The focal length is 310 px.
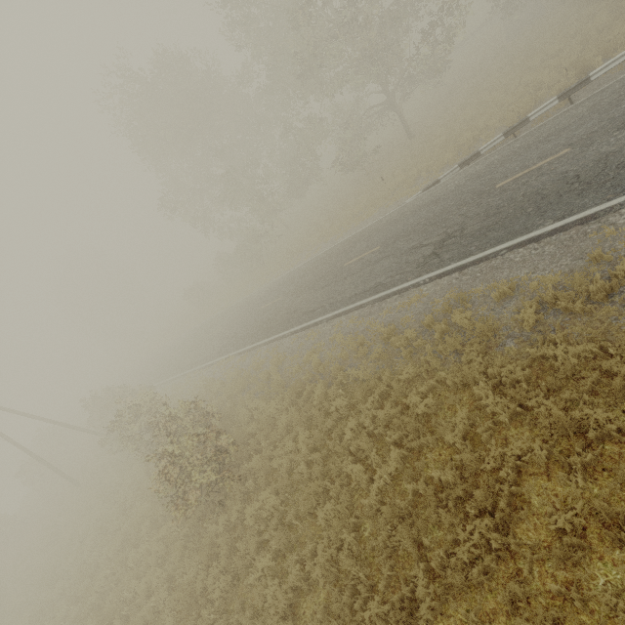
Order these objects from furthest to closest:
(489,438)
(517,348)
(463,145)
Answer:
(463,145) → (517,348) → (489,438)

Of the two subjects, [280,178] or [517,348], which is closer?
[517,348]

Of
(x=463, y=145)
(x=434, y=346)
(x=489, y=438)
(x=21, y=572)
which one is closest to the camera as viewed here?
(x=489, y=438)

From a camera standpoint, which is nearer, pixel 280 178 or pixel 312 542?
pixel 312 542

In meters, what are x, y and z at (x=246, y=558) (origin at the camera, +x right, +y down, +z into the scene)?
(-1.75, 6.53, 8.30)

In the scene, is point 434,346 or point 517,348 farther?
point 434,346

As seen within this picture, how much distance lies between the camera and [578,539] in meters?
4.39

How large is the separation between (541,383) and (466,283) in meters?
4.20

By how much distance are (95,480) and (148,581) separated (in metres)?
14.4

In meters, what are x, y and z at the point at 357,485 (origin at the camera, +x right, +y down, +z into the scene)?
(1.08, 4.13, 7.45)

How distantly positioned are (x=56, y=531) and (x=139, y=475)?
8.08 metres

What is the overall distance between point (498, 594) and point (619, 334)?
192 inches

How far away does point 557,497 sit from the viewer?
16.8 feet

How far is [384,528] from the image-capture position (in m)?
6.29

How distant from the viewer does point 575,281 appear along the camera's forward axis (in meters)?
7.01

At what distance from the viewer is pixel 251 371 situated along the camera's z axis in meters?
16.1

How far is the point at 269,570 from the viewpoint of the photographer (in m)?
7.50

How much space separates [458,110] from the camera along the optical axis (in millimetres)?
21297

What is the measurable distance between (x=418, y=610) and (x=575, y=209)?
32.9 ft

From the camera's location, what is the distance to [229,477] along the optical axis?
33.3 feet

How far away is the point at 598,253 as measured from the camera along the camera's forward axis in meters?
7.12

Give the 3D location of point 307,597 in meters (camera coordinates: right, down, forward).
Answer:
(-0.12, 6.17, 6.77)

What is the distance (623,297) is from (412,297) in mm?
5478
